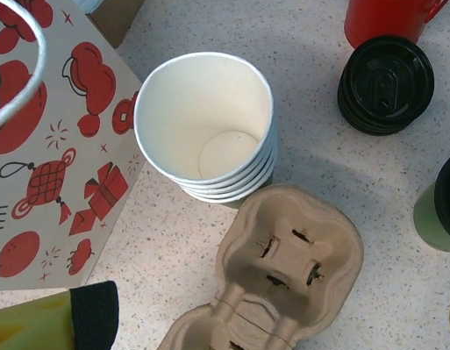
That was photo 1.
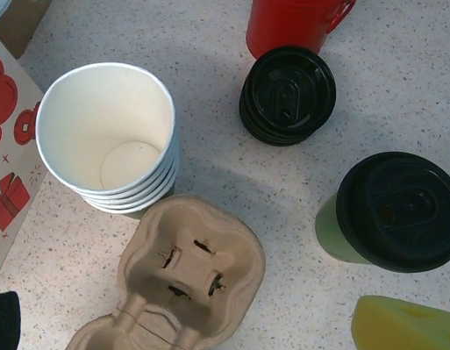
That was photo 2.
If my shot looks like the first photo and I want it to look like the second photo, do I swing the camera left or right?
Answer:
Right.
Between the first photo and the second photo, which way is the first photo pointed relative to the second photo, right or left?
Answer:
Left.
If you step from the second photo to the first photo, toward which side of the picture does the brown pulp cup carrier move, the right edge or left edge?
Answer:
Right edge.
